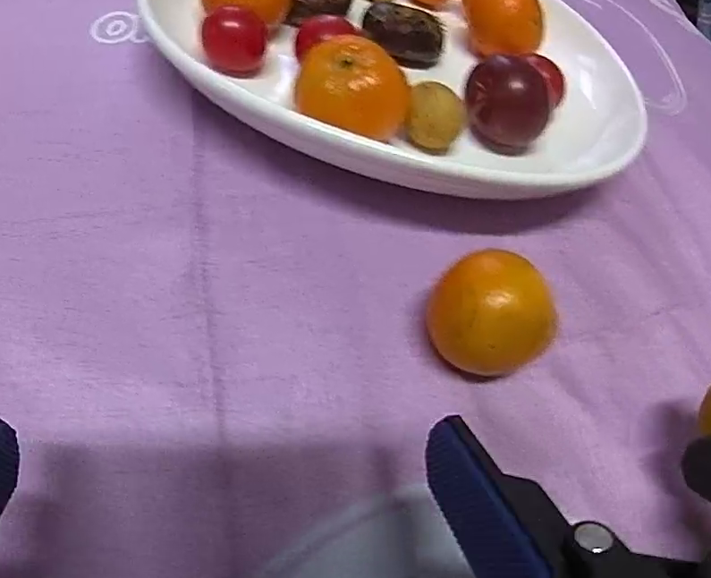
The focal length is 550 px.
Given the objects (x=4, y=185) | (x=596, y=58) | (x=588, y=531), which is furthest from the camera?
(x=596, y=58)

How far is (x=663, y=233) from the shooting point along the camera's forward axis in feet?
0.79

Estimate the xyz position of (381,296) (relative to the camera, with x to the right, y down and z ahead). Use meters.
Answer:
(0.009, 0.002, 0.179)

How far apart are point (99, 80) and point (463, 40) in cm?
19.8

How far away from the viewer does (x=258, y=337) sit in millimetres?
159

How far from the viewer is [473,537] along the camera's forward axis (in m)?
0.10

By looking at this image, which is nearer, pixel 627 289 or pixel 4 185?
pixel 4 185

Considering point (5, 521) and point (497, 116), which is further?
point (497, 116)

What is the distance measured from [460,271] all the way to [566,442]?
68 mm

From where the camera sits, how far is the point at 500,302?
0.487 ft

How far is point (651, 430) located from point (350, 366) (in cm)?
11.7

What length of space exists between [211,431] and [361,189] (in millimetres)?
107

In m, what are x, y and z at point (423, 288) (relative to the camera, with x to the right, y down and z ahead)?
(0.023, 0.000, 0.185)

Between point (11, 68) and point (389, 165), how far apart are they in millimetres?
179

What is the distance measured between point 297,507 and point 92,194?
124 mm

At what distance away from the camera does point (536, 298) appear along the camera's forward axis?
0.507 ft

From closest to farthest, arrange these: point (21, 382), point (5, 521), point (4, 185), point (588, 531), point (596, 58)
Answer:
point (588, 531) < point (5, 521) < point (21, 382) < point (4, 185) < point (596, 58)

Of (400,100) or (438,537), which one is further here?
(400,100)

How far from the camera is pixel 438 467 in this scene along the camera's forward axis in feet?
0.38

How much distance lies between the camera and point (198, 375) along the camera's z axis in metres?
0.15

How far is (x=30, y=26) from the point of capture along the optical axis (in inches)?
8.67

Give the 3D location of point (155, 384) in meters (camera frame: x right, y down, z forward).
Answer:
(-0.055, 0.027, 0.143)

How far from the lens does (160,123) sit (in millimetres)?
200
